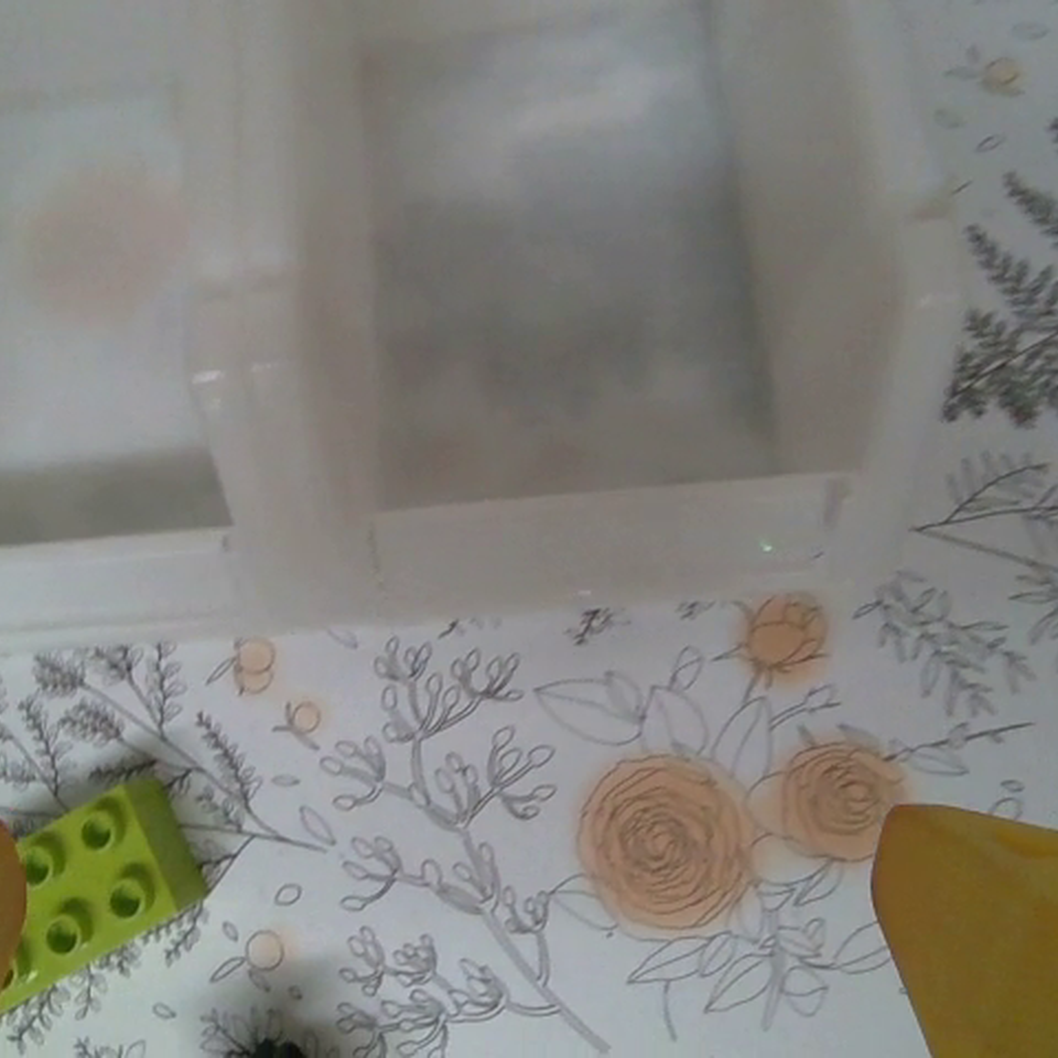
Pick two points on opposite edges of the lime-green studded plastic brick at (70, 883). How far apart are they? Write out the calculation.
True size ≈ 3.1 cm
Edges: (41, 830), (109, 952)
Size in pixels = √((109 - 41)² + (952 - 830)²) = 140 px
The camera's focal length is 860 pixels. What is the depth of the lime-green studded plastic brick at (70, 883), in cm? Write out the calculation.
Depth = focal length × true size / size in pixels = 860 × 3.1 / 140 = 19.0 cm
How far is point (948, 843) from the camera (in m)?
0.081
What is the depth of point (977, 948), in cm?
7.8
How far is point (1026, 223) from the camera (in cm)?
21.7
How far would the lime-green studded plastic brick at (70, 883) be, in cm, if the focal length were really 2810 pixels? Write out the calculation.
Depth = focal length × true size / size in pixels = 2810 × 3.1 / 140 = 62.2 cm
